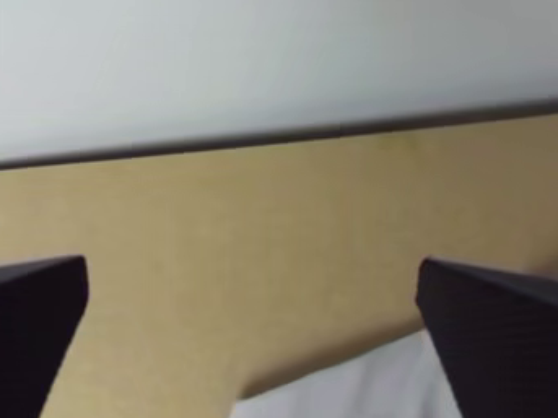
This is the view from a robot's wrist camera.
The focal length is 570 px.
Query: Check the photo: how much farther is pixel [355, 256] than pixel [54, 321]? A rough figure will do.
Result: approximately 38 cm
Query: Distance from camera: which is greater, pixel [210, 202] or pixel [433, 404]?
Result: pixel [210, 202]
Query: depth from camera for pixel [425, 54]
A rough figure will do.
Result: approximately 48 cm
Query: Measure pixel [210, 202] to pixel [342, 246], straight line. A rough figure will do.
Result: approximately 12 cm
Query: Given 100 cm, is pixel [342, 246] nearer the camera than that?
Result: yes
